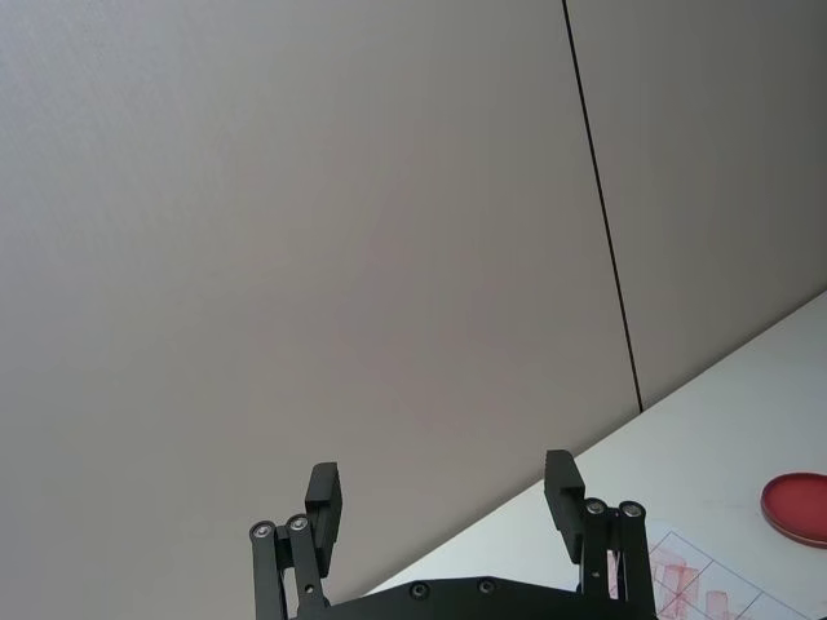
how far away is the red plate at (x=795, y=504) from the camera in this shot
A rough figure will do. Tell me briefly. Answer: Roughly 14 inches.
